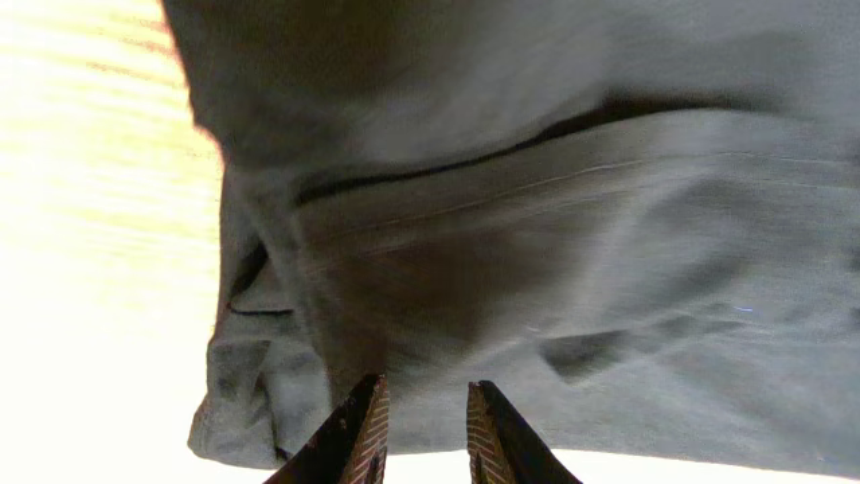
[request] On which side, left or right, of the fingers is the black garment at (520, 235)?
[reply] right
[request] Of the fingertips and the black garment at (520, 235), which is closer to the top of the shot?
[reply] the black garment at (520, 235)
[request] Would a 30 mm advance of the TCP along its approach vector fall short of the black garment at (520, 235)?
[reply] yes
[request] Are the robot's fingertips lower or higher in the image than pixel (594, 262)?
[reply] lower
